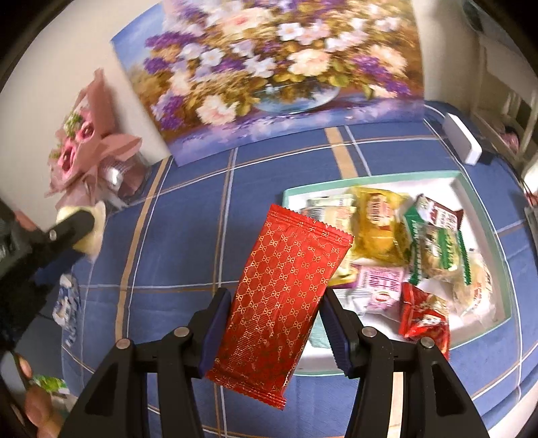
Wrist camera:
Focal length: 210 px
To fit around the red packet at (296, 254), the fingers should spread 47 mm.
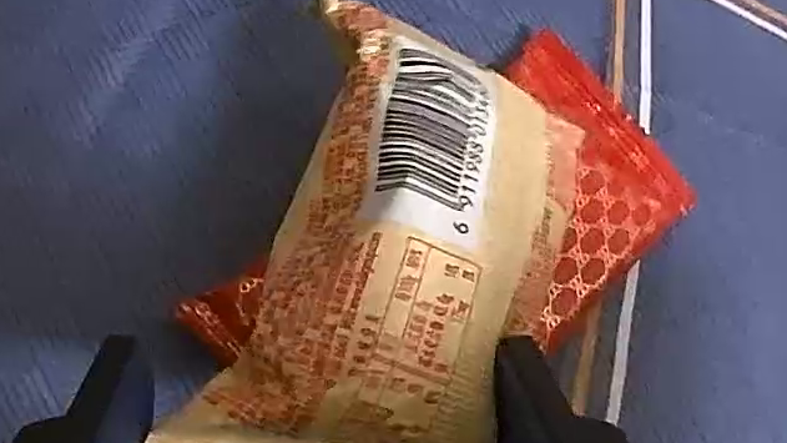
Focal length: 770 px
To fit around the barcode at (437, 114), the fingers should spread 19 mm.
